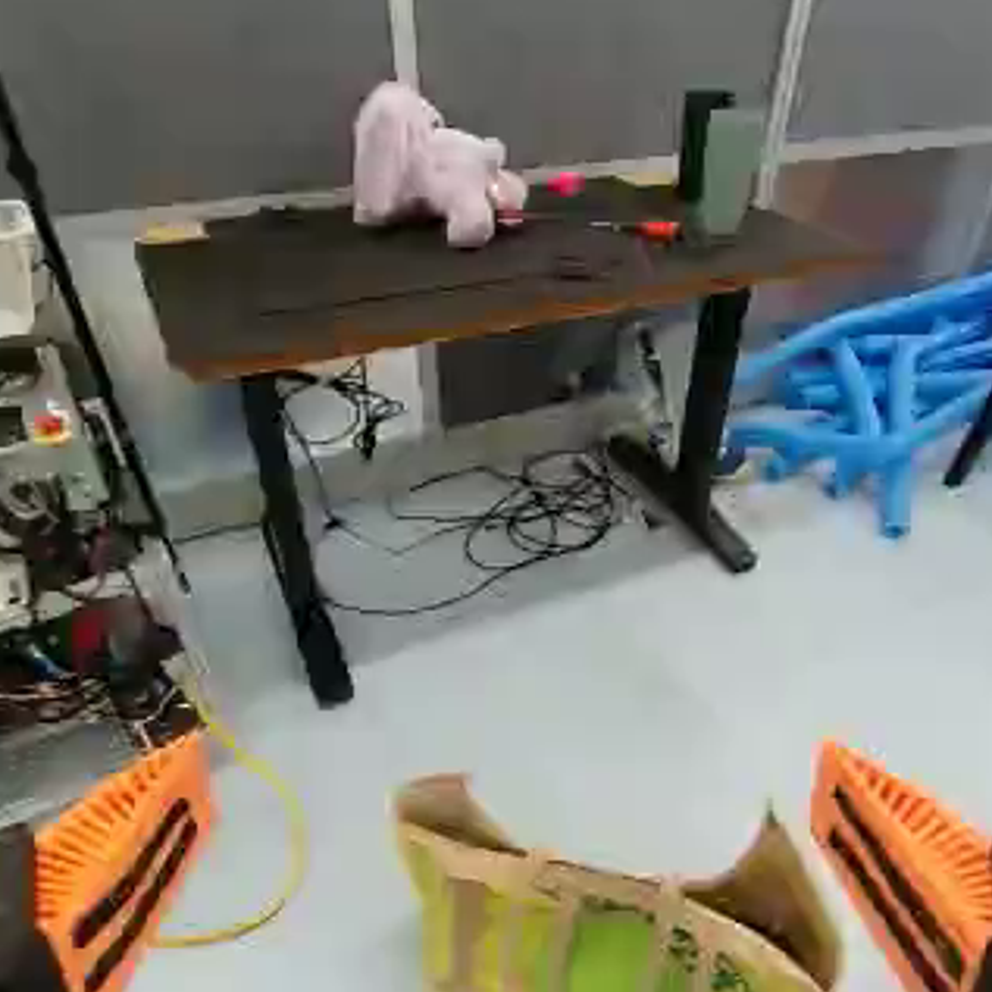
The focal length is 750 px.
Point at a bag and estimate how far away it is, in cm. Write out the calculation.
Position in the image: (564, 974)
Opposite edges: (421, 914), (844, 960)
Size in pixels = sqrt((844 - 421)^2 + (960 - 914)^2) = 425 px
Actual size: about 44.0 cm
Depth = focal length * actual size / size in pixels = 750 * 44.0 / 425 = 77.6 cm
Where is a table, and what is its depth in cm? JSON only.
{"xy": [267, 298], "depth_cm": 93.7}
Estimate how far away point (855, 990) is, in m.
0.956
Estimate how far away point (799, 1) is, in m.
1.393
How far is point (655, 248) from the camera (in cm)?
112.5
